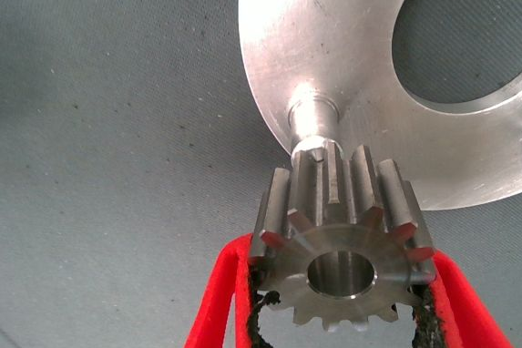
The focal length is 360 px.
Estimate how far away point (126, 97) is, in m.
0.120
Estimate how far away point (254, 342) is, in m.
0.068
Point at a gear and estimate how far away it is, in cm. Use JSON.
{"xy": [342, 246], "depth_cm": 7.4}
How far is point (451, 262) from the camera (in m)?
0.081
